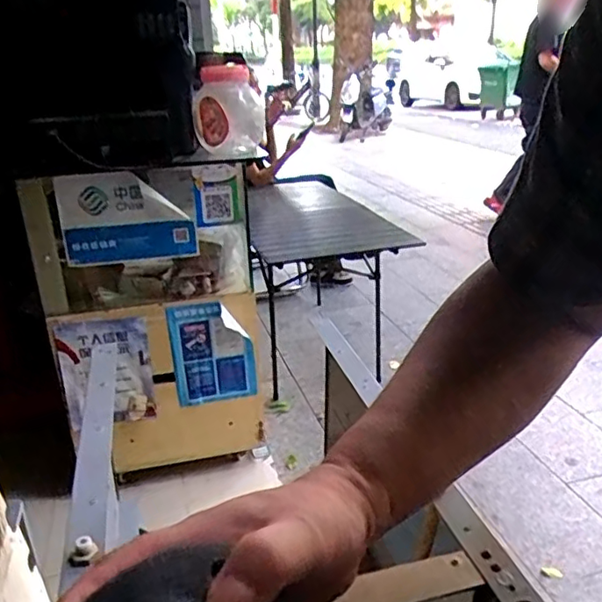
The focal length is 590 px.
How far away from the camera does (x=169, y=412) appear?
152.2 cm

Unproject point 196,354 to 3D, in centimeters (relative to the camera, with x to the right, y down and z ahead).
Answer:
(-25.9, 13.3, 145.2)

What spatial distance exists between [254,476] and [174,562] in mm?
1444

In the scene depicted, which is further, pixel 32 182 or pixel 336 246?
pixel 336 246

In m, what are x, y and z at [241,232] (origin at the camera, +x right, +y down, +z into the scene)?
(-0.146, -0.170, 1.446)

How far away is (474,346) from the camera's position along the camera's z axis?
38.1 cm

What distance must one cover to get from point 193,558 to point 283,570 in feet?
0.129

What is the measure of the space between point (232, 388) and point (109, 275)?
42.6cm

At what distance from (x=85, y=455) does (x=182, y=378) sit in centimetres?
95.0

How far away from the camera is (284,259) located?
6.223 feet

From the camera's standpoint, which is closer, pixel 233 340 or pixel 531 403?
pixel 531 403

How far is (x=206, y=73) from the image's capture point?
1.264m

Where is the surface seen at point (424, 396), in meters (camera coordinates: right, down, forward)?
(0.078, 0.060, 0.372)

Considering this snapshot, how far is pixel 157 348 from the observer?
56.51 inches

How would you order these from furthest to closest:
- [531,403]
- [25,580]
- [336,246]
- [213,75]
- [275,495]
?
[336,246]
[213,75]
[25,580]
[531,403]
[275,495]

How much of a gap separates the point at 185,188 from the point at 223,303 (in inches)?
11.51

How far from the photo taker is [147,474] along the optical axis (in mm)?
1574

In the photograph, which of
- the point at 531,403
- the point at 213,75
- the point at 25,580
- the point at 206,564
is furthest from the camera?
the point at 213,75

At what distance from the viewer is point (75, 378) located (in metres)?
1.435

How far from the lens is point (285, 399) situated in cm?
218.2

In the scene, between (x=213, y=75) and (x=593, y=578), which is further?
(x=593, y=578)

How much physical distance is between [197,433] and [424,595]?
1.219m

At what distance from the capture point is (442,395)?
14.62 inches
